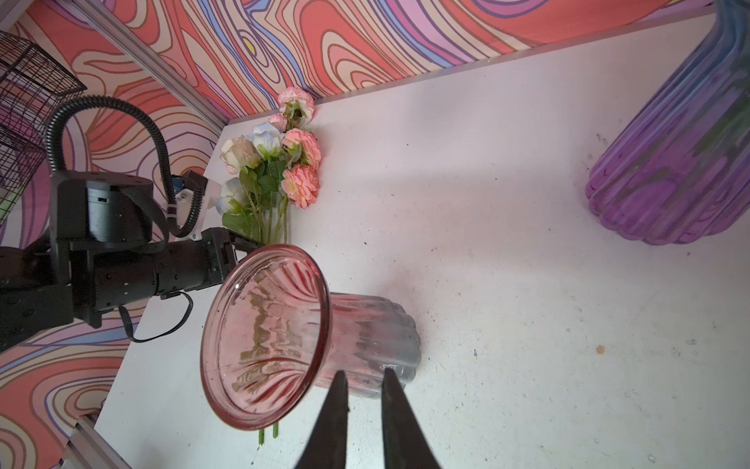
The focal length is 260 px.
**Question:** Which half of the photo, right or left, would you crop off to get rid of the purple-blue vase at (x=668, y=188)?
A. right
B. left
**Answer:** A. right

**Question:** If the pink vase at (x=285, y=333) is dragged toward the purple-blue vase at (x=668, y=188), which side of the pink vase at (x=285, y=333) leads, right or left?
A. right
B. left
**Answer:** A. right

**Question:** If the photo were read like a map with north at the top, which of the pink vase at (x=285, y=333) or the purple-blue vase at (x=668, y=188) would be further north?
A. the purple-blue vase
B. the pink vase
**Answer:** A. the purple-blue vase

